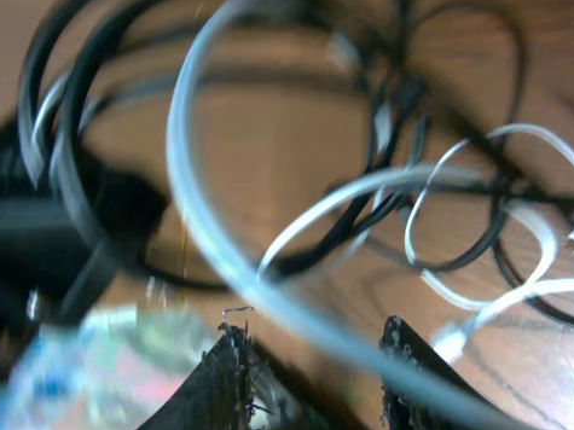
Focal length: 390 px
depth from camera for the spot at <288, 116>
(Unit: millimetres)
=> The depth is 548 mm.
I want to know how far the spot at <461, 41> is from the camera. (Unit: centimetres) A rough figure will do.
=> I'd say 32 cm.
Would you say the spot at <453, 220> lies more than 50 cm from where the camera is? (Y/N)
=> N
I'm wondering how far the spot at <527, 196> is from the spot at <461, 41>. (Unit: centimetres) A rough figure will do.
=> Close to 14 cm.
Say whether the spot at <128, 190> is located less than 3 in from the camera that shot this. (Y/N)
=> N
